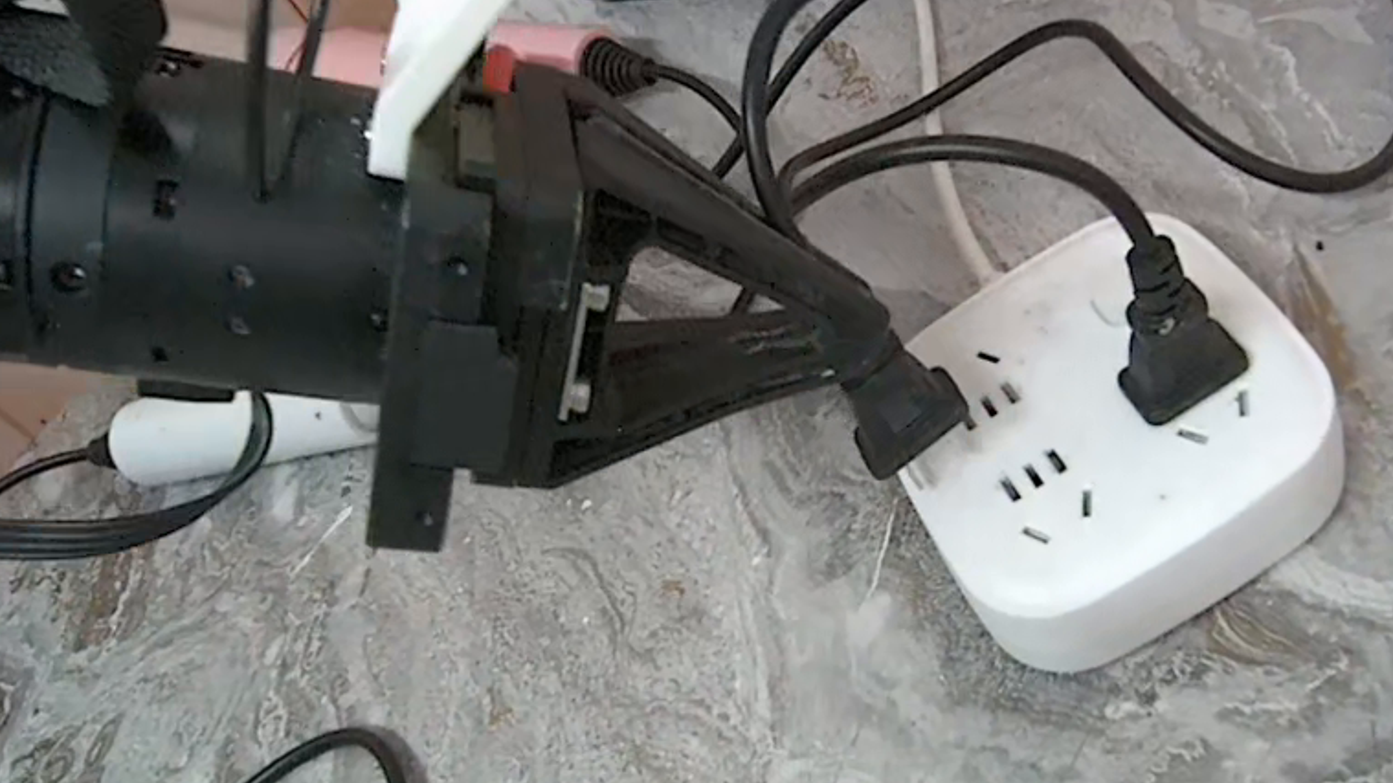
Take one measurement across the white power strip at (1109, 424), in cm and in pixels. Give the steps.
Real size: about 10.2 cm
Endpoints: (1012, 270), (1219, 599)
Size in the image = sqrt((1219 - 1012)^2 + (599 - 270)^2) = 389 px
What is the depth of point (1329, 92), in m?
0.372
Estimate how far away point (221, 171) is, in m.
0.205
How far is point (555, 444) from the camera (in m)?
0.241
